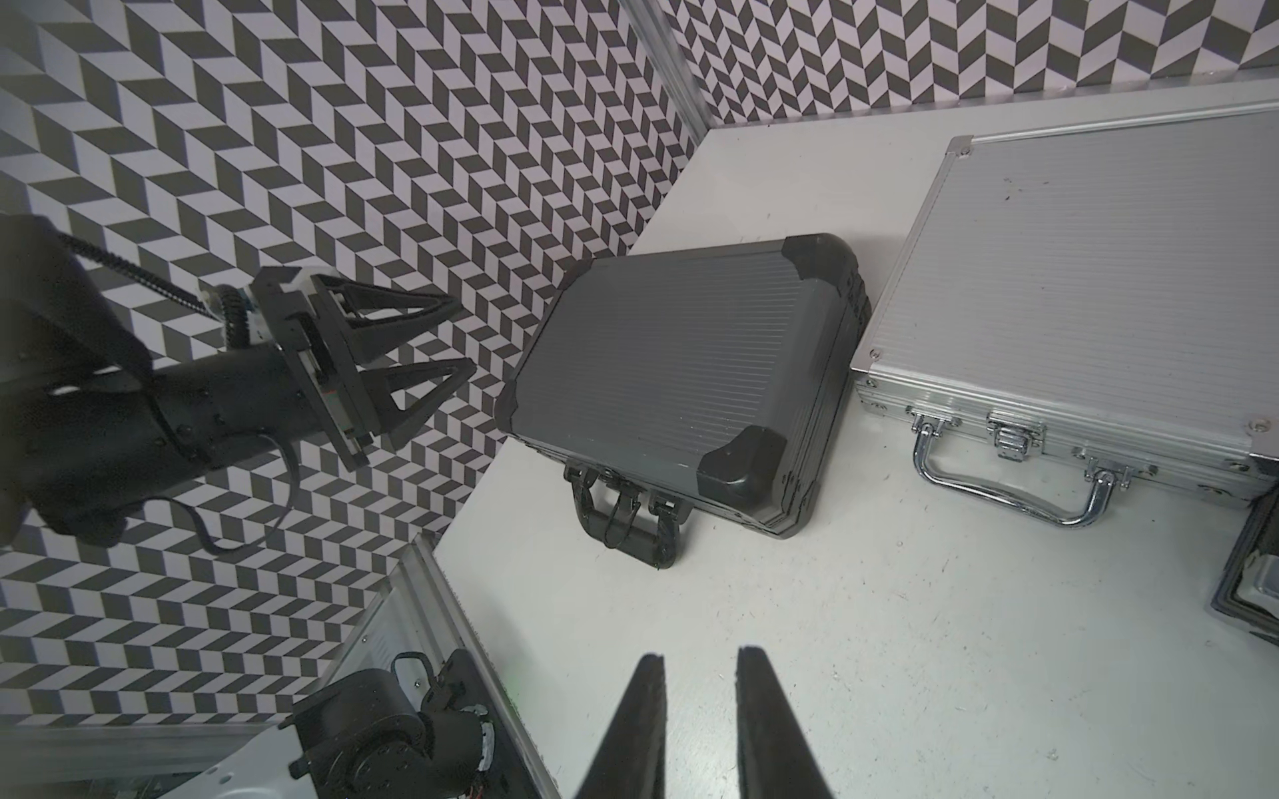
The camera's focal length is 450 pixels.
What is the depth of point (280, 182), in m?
0.420
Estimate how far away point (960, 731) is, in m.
0.247
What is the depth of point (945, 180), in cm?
33.0
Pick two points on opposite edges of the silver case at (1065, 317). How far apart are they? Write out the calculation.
Actual size ≈ 20.6 cm
Edges: (1065, 127), (1065, 461)
Size in the image = 461 - 127 = 334 px
